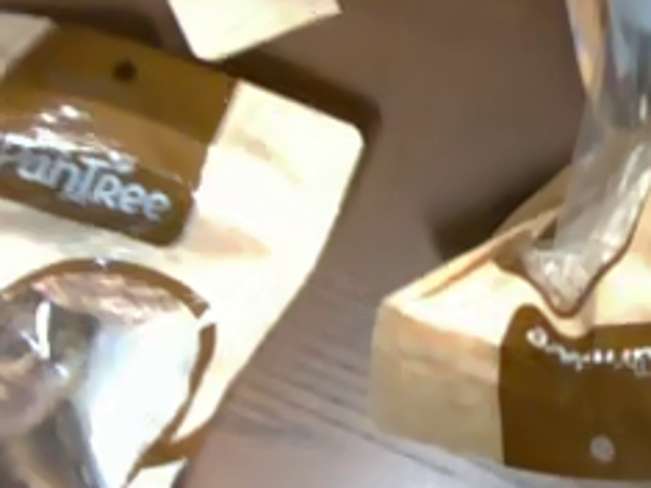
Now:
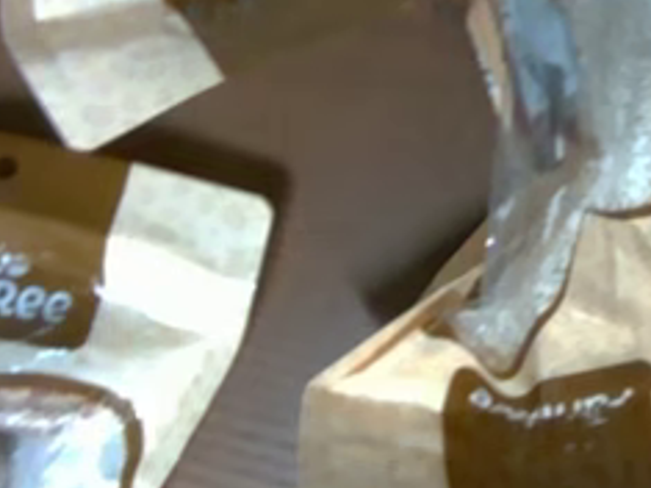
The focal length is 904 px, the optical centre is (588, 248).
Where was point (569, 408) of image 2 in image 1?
[617, 357]
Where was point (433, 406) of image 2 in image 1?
[492, 338]
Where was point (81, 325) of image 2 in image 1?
[175, 225]
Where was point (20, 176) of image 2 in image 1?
[138, 80]
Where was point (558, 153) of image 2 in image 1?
[640, 114]
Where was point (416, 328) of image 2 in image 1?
[489, 260]
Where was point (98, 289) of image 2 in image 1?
[194, 194]
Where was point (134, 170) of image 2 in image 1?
[240, 87]
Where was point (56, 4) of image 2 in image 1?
out of view
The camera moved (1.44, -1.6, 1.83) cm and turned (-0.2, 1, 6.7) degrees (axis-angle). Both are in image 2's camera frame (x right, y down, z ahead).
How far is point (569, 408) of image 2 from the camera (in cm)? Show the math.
Match in image 1: (617, 357)
Lens distortion: small
With the camera's turn undone = (617, 357) rotated by (0.2, -1, -6.7) degrees = (614, 351)
Parallax in y = 351 - 408 = -57 px
Pixels from centre = 351 - 248 = 103 px
Depth = (focal length * move down - pixels from centre * move ahead) / parallax = (904 * (-1.6) - 103 * 1.83) / (-57) = (-1446.4 - 188.49) / (-57) = -1634.89 / (-57) = 28.7 cm
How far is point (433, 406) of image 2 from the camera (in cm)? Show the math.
Match in image 1: (492, 338)
Lens distortion: small
With the camera's turn undone = (492, 338) rotated by (0.2, -1, -6.7) degrees = (487, 347)
Parallax in y = 347 - 406 = -59 px
Pixels from centre = 347 - 248 = 99 px
Depth = (focal length * move down - pixels from centre * move ahead) / parallax = (904 * (-1.6) - 99 * 1.83) / (-59) = (-1446.4 - 181.17) / (-59) = -1627.57 / (-59) = 27.6 cm
